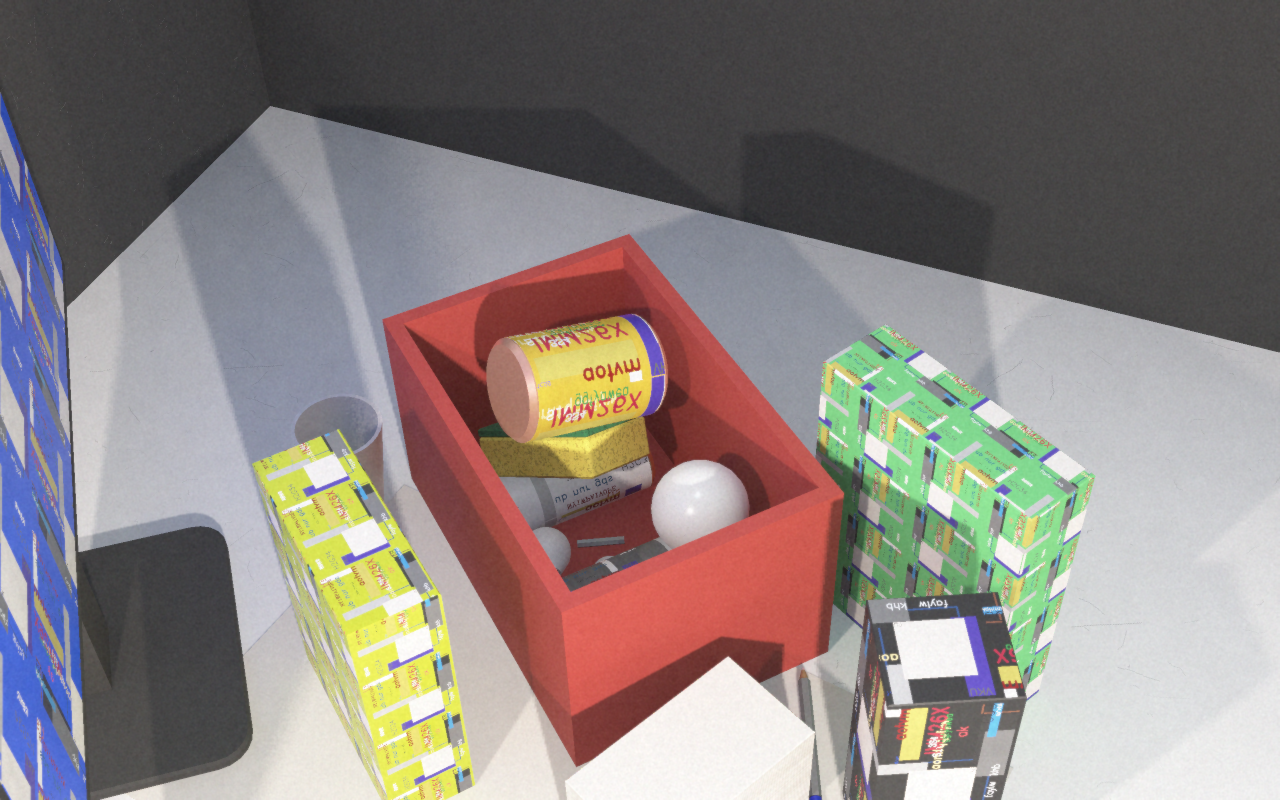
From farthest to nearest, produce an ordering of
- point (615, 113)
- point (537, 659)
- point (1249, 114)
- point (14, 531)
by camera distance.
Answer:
point (615, 113), point (1249, 114), point (537, 659), point (14, 531)

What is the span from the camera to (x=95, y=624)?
110.9cm

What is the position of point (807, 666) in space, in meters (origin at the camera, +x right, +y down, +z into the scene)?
(0.119, 0.189, 1.131)

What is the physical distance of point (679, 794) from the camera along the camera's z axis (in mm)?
961

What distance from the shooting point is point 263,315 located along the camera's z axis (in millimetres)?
1411

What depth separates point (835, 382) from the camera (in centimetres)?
102.8

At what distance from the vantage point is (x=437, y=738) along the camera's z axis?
1.011 m

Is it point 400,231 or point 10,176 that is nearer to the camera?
point 10,176

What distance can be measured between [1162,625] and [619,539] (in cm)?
40.0

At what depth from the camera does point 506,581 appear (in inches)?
42.19

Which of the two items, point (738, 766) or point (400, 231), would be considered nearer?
point (738, 766)

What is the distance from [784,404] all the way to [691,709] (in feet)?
1.237

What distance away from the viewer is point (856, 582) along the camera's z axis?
1127mm

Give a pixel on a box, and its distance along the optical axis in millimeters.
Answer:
(368, 619), 911 millimeters

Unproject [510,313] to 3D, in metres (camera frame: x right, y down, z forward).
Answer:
(-0.096, -0.064, 1.188)

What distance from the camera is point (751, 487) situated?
3.709ft

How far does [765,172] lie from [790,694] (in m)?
0.524

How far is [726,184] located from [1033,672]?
575mm
